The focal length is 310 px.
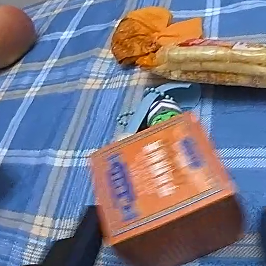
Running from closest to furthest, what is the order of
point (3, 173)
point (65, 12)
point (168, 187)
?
1. point (168, 187)
2. point (3, 173)
3. point (65, 12)

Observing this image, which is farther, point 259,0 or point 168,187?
point 259,0

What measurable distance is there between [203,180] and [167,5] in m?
0.220

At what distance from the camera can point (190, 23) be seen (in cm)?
21.8

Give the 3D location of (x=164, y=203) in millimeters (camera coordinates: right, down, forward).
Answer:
(10, 23, 102)

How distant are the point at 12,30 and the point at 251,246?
28.2 centimetres

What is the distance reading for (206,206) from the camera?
0.097 metres

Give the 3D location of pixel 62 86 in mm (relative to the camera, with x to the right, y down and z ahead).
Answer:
(-58, -37, 247)

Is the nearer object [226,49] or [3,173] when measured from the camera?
[226,49]

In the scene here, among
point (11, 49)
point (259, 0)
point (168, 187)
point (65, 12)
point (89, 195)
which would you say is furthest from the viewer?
point (65, 12)

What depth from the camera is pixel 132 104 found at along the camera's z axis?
0.203m

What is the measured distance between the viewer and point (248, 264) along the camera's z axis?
0.383 ft

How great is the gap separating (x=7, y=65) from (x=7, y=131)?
10.3cm

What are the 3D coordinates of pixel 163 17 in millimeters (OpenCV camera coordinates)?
(22, -88, 227)

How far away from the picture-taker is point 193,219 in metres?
0.101

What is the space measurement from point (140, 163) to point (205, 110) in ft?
0.255

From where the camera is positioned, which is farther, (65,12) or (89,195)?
(65,12)

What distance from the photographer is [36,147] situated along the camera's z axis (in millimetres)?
212

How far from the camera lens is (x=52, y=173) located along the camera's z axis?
191mm

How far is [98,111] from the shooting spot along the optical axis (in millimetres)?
211

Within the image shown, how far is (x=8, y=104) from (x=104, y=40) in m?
0.102

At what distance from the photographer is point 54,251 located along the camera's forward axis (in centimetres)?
8.8

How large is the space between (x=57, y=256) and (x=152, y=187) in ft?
0.134
